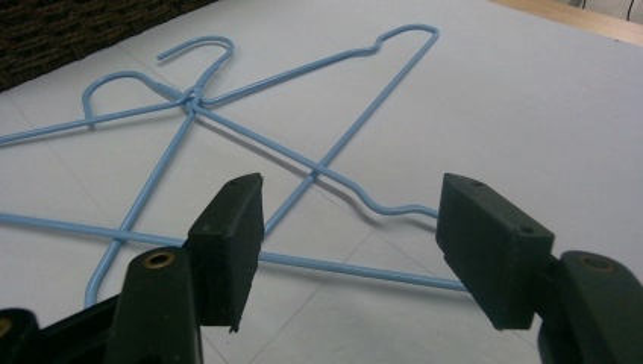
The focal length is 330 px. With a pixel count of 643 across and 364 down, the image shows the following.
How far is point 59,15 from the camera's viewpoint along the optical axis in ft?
0.842

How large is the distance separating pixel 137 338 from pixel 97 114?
0.797ft

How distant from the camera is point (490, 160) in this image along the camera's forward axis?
20.7 cm

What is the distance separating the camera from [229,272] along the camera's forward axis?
0.229 ft

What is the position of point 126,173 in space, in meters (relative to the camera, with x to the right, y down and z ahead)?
(-0.120, -0.005, 0.203)

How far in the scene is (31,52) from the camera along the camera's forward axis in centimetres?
25.4

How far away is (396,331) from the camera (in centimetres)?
14.5

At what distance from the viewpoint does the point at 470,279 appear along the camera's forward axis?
85mm

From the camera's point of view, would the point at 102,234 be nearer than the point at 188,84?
Yes

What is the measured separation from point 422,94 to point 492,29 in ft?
0.413

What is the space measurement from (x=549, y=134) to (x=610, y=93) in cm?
7.6

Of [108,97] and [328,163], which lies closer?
[328,163]

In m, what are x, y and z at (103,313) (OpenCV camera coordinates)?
(-0.041, 0.025, 0.062)

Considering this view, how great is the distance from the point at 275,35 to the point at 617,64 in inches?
11.39

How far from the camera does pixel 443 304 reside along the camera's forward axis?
0.499 ft

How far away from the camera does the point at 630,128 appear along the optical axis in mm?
223

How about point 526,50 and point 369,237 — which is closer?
point 369,237
